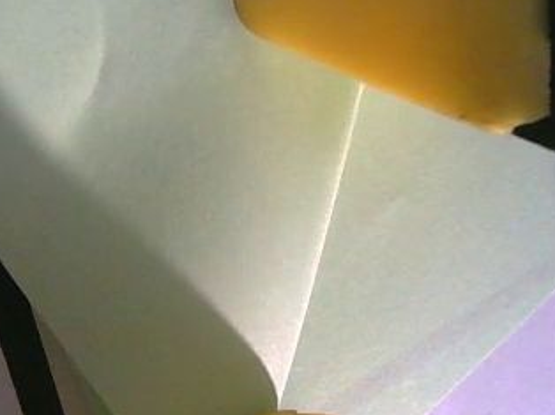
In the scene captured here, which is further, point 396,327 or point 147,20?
point 396,327

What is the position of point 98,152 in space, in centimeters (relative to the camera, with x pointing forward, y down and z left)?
(7.6, -0.6, 1.9)

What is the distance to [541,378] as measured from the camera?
135 mm

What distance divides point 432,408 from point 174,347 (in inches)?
2.03

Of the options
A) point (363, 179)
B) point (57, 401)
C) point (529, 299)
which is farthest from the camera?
point (529, 299)

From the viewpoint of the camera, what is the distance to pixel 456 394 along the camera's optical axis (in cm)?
11.9

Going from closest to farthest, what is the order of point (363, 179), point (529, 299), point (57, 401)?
point (57, 401)
point (363, 179)
point (529, 299)

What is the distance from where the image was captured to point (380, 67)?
2.64 inches

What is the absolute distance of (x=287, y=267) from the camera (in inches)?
3.67

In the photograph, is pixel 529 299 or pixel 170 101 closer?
pixel 170 101

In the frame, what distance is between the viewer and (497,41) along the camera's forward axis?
57 mm

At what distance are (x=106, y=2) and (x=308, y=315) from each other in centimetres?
4.8

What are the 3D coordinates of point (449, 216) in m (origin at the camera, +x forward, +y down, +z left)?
(0.113, 0.001, -0.028)

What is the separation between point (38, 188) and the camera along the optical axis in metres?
0.07

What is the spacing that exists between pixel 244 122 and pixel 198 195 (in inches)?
0.43

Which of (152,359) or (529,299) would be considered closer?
(152,359)

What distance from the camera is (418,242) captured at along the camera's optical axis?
0.11m

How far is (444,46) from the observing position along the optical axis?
61 mm

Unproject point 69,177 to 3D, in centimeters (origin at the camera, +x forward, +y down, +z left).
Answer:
(7.4, -0.3, 2.2)

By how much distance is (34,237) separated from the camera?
0.07 m

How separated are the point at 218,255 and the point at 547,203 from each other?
7.2 cm

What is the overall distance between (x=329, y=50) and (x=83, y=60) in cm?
2.6

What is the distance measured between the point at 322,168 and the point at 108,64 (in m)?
0.03
